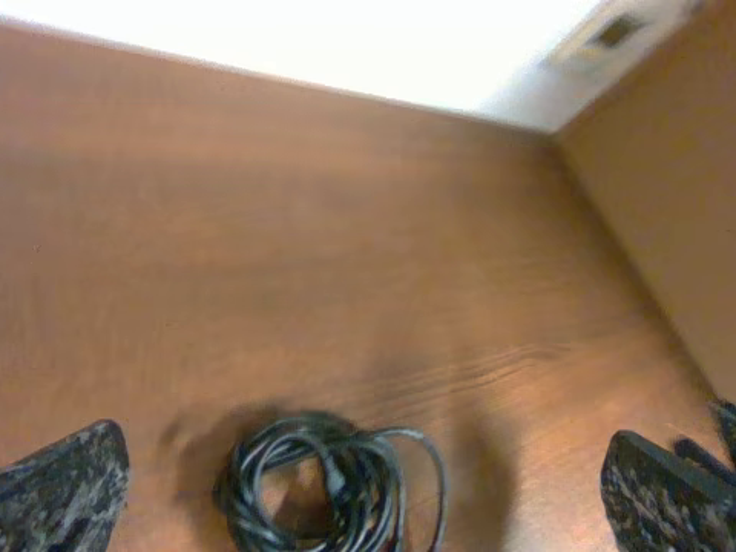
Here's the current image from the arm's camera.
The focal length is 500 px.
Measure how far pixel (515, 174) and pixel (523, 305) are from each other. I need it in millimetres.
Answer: 291
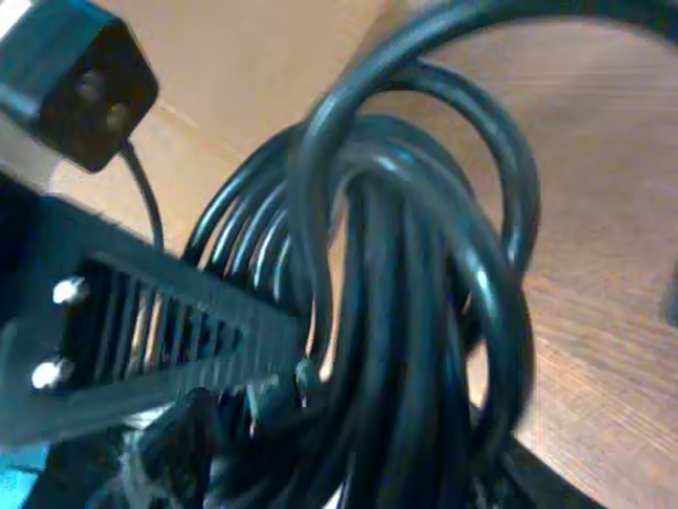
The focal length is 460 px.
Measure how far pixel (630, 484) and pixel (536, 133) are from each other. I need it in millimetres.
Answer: 269
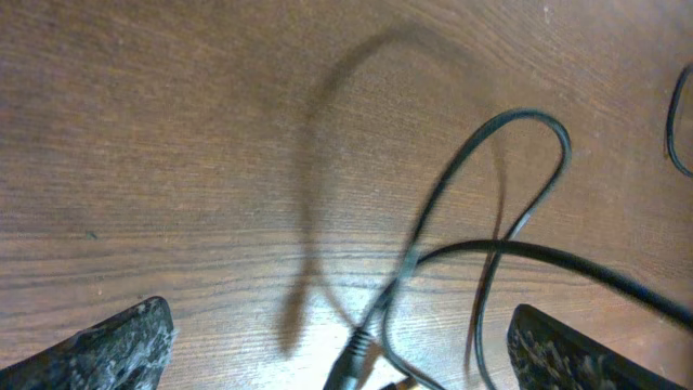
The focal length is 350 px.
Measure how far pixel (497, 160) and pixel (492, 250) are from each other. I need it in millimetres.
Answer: 69
